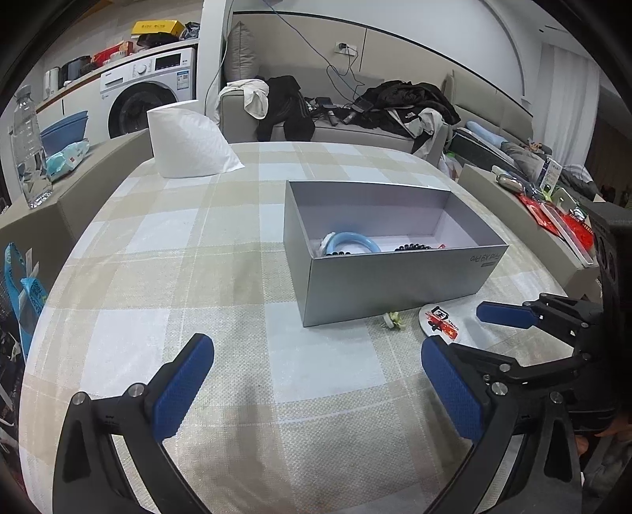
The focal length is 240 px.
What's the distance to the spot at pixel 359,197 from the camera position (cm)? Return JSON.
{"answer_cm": 21.2}
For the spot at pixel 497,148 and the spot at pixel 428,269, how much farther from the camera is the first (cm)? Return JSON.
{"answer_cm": 119.1}
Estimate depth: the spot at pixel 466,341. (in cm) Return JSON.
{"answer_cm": 16.6}
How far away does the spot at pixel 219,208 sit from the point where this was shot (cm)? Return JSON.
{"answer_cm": 26.3}
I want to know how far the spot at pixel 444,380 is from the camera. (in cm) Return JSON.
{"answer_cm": 8.0}
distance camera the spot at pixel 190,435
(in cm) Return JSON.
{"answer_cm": 9.9}
